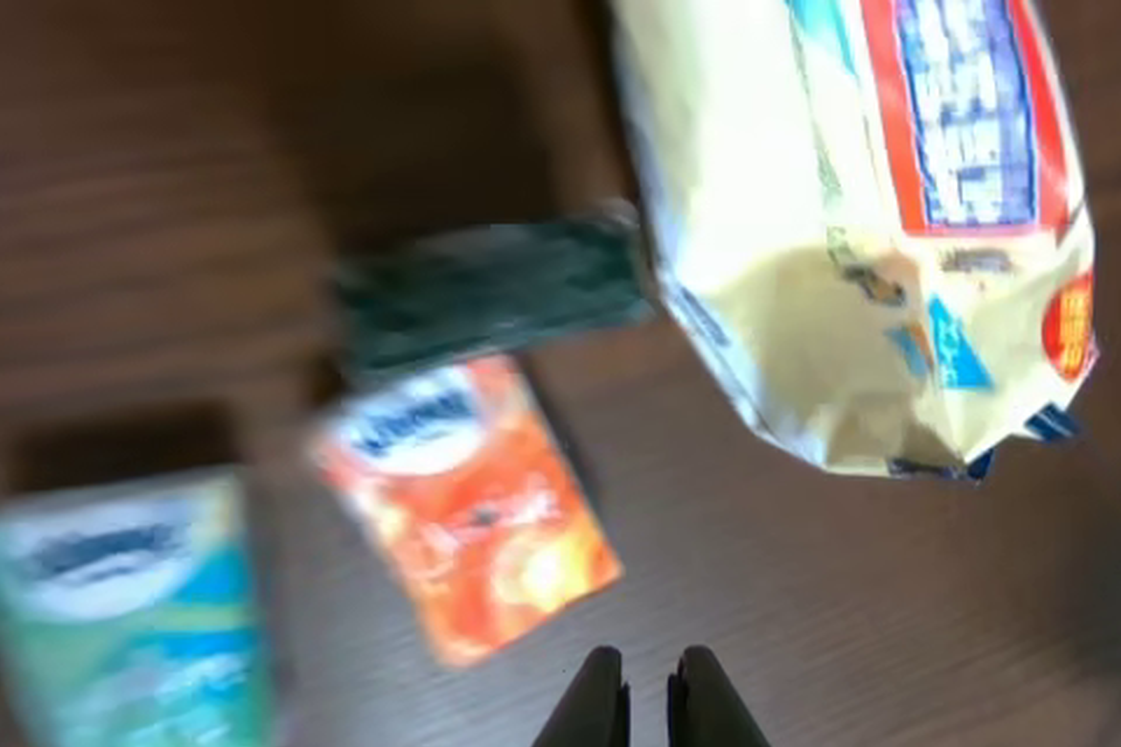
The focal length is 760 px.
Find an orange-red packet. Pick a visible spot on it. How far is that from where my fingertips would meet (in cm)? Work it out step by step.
Where the fingertips would meet: at (638, 689), depth ≈ 9.5 cm
Orange-red packet: at (435, 451), depth ≈ 18.3 cm
Ahead = object depth − fingertip depth = 18.3 − 9.5 = 8.8 cm
Right of the fingertips ≈ -5.0 cm
Down from the fingertips ≈ -2.6 cm
Distance = √(ahead² + right² + down²) = √(8.8² + (-5.0)² + (-2.6)²) = 10.4 cm
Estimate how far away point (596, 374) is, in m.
0.223
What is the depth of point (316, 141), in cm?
19.2
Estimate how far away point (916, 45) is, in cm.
17.5
